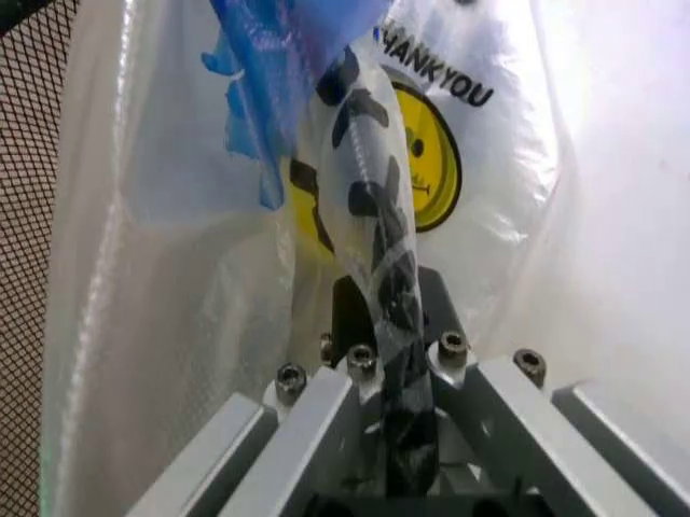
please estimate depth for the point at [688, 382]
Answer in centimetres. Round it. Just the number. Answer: 30
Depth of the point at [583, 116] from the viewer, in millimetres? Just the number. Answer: 319
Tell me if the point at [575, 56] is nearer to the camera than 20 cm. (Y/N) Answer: N
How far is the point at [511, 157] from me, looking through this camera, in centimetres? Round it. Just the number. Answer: 34
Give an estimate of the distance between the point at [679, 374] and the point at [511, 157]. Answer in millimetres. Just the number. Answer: 204
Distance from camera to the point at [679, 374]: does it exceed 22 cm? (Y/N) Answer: Y
